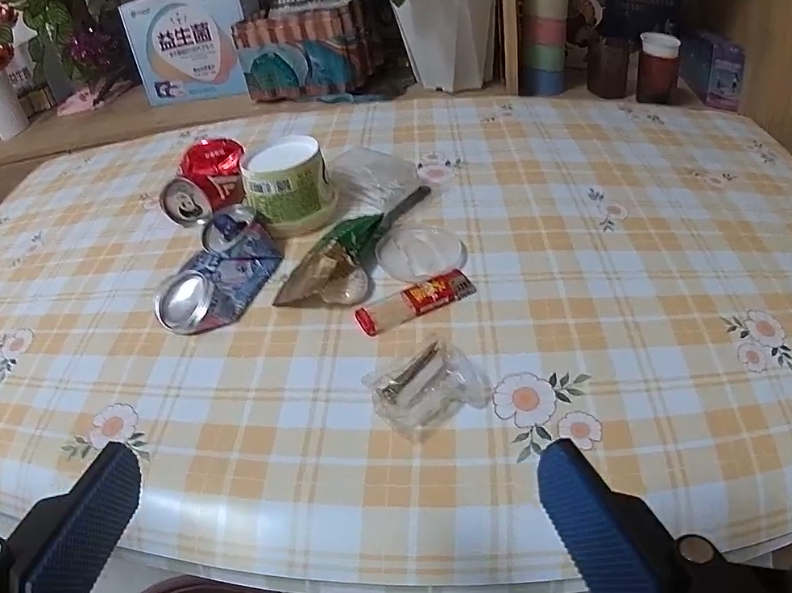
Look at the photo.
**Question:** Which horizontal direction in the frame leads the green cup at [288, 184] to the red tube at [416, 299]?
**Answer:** right

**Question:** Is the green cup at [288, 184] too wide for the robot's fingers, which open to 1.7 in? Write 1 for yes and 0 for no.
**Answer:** 1

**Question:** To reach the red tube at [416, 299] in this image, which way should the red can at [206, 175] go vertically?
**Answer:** down

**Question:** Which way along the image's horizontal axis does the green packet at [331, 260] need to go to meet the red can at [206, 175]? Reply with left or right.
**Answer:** left

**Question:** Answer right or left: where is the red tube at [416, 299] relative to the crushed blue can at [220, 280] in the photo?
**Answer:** right

